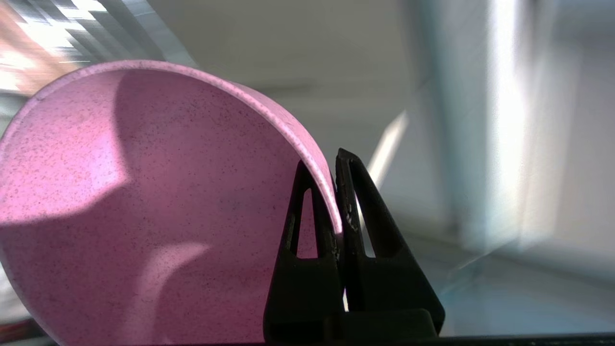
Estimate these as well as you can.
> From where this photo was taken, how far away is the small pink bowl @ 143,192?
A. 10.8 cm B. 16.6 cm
B
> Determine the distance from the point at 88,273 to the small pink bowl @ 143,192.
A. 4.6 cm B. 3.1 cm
A
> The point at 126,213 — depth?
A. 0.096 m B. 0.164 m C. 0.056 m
B
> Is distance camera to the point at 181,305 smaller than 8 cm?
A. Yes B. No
B
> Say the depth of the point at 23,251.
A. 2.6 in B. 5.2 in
B
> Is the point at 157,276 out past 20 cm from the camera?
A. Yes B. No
B
